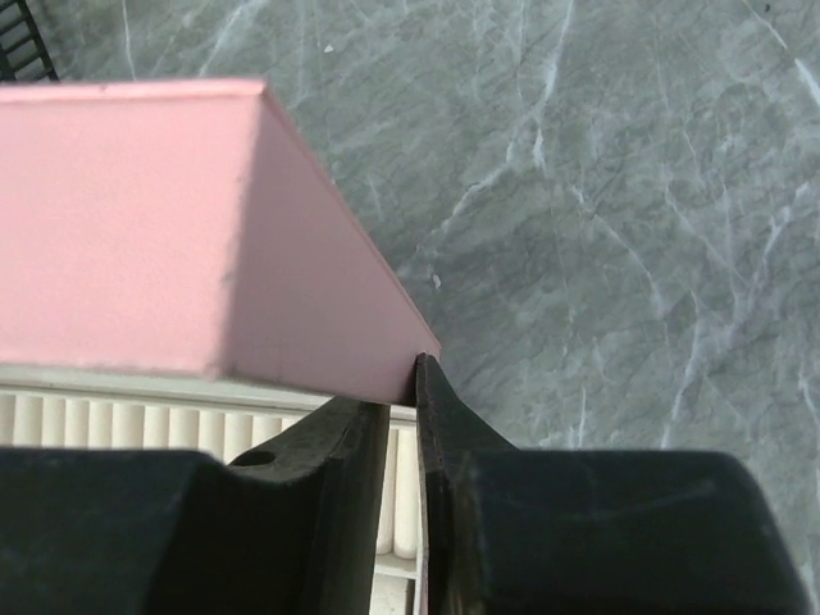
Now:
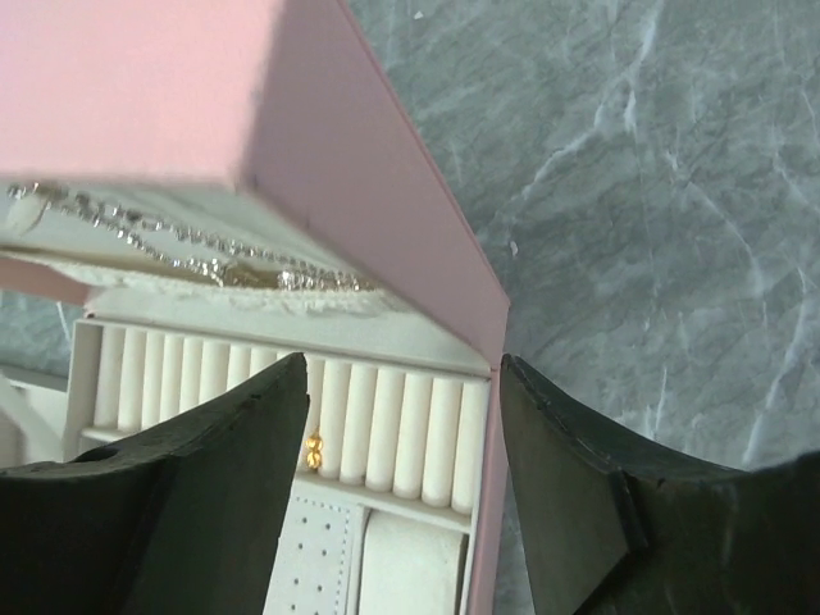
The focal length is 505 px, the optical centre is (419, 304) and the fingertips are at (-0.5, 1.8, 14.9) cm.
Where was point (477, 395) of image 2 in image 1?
[413, 440]
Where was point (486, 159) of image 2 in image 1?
[404, 194]
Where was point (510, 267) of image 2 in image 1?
[434, 299]
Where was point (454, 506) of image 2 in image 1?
[396, 552]
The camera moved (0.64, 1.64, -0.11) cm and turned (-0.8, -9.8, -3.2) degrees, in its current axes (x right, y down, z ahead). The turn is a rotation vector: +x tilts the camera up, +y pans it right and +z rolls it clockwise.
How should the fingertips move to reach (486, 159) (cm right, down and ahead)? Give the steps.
In image 1: (404, 194)
Lens distortion: small
Corrected for the turn = (404, 194) rotated by (0.8, 9.8, 3.2) degrees = (497, 187)
Disparity in y = 187 - 159 = 28 px
Pixels from centre = 187 - 304 = -117 px
Depth = (focal length * move down - pixels from centre * move ahead) / disparity = (505 * 1.64 - (-117) * (-0.11)) / 28 = (828.2 - 12.87) / 28 = 815.33 / 28 = 29.1 cm
Right of the camera = (x - centre x) * depth / focal length = (486 - 419) * 29.1 / 505 = 3.9 cm
Down from the camera = (y - centre y) * depth / focal length = (159 - 304) * 29.1 / 505 = -8.4 cm
From the fingertips = (right, down, depth) - fingertips = (3.9, -8.4, 29.1) - (-0.5, 1.8, 14.9) = (4.4, -10.2, 14.2) cm
If I closed now, would that point be between the fingertips? no
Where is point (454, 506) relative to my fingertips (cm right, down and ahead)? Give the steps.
In image 1: (396, 552)
Lens distortion: small
Corrected for the turn = (396, 552) rotated by (0.8, 9.8, 3.2) degrees = (469, 545)
Disparity in y = 545 - 506 = 39 px
Pixels from centre = 545 - 304 = 241 px
Depth = (focal length * move down - pixels from centre * move ahead) / disparity = (505 * 1.64 - 241 * (-0.11)) / 39 = (828.2 - (-26.51)) / 39 = 854.71 / 39 = 21.9 cm
Right of the camera = (x - centre x) * depth / focal length = (454 - 419) * 21.9 / 505 = 1.5 cm
Down from the camera = (y - centre y) * depth / focal length = (506 - 304) * 21.9 / 505 = 8.8 cm
From the fingertips = (right, down, depth) - fingertips = (1.5, 8.8, 21.9) - (-0.5, 1.8, 14.9) = (2.0, 7.0, 7.0) cm
If I closed now, would that point be between the fingertips? no
